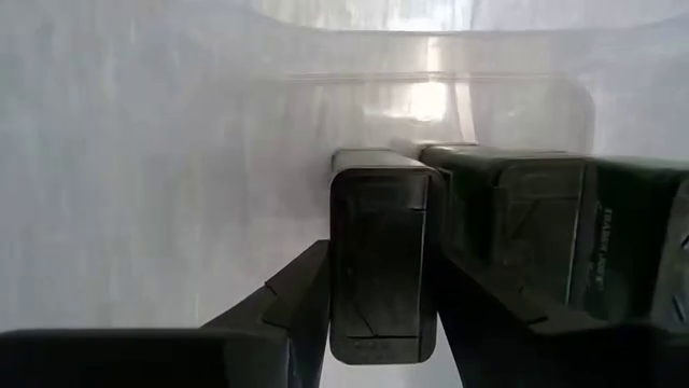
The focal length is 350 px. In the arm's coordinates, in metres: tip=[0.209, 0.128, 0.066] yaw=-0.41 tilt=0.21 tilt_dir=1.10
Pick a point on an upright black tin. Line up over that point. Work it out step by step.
Upright black tin: pixel (383, 253)
Spot straight below the gripper: (379, 255)
Error right in the picture ≈ 0.000 m
Error up in the picture ≈ 0.004 m
Picture right, in the arm's axes = (cos(yaw), sin(yaw)) = (cos(-0.41), sin(-0.41)) = (0.917, -0.399)
Picture up, in the arm's axes = (-sin(yaw), cos(yaw)) = (0.399, 0.917)
Move = error right · picture right + error up · picture up = 0.000 · (0.917, -0.399) + 0.004 · (0.399, 0.917) = (0.002, 0.004) m
New position = tip + move = (0.209, 0.128) + (0.002, 0.004) = (0.211, 0.132) m
Length of the move = √(0.002² + 0.004²) = 0.004 m
Lined up before moving (within 0.02 m)? 0.004 < 0.02, so yes
